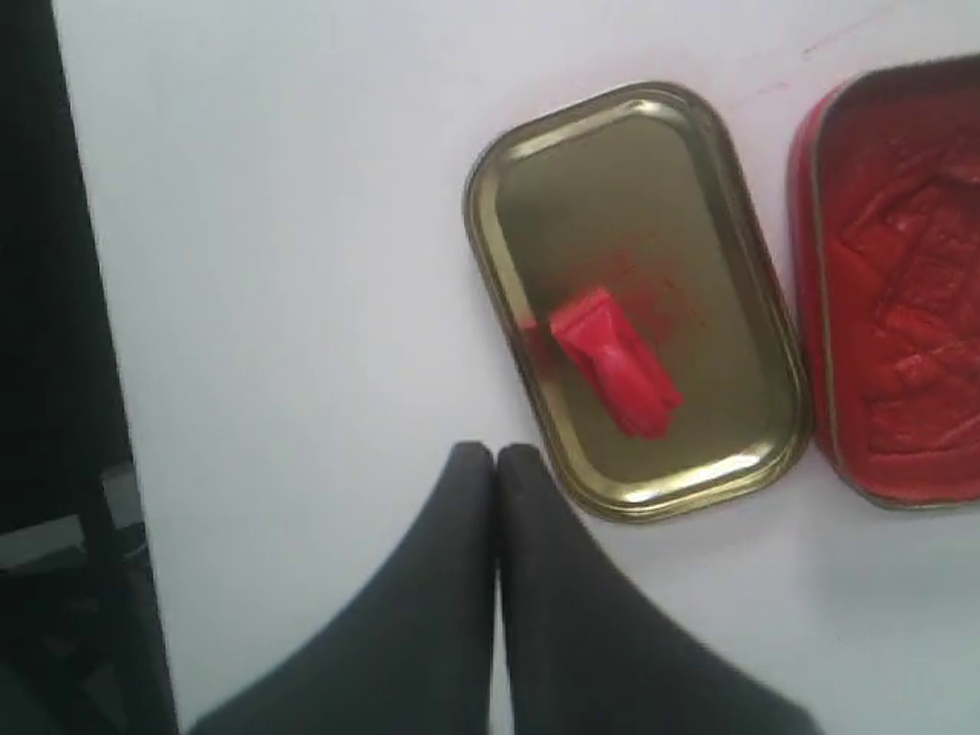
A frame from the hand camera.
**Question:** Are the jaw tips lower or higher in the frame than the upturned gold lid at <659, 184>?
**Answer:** lower

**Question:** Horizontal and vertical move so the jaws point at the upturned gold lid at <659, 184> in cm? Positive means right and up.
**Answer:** (5.9, 3.0)

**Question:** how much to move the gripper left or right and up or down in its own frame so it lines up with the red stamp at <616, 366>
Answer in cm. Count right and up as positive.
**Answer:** (4.4, -2.5)

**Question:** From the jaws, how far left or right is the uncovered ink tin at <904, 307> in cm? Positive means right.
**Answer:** 13.7

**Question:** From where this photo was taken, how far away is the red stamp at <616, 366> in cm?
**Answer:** 24.7

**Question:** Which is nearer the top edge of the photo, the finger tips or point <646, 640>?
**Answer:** the finger tips

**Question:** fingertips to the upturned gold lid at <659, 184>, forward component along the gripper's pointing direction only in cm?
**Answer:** 15.1

